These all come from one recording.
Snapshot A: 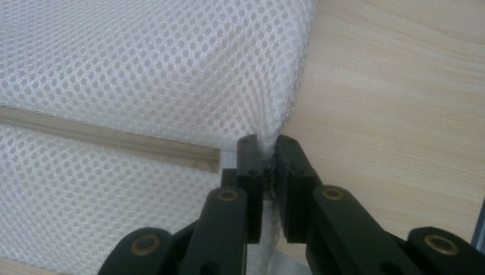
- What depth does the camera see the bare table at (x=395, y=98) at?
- roughly 6.7 inches
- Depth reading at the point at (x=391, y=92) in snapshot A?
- roughly 6.7 inches
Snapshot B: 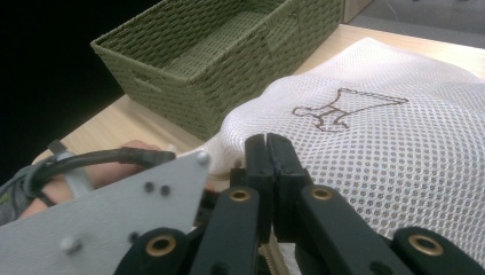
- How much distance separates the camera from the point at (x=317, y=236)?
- roughly 2.3 inches
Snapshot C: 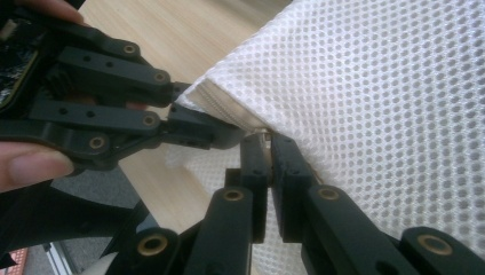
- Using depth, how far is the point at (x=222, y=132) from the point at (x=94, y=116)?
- roughly 2.4 inches
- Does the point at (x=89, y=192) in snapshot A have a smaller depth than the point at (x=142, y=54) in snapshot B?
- yep
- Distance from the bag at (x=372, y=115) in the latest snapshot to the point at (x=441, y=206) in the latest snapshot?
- roughly 1.6 inches
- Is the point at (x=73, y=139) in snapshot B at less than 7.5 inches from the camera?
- nope
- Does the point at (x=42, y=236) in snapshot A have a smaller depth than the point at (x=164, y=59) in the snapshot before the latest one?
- yep
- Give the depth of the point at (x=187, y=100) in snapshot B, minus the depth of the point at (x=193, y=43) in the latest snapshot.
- 2.7 inches
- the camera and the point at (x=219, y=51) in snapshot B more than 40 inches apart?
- nope
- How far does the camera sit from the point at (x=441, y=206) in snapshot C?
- roughly 3.6 inches
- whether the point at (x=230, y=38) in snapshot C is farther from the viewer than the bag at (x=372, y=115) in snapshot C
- yep
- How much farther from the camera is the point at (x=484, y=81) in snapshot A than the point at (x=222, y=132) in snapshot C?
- 1.4 inches
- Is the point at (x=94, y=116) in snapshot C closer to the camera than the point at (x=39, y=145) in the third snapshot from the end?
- yep
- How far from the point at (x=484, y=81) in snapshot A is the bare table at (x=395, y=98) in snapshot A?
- roughly 2.4 inches
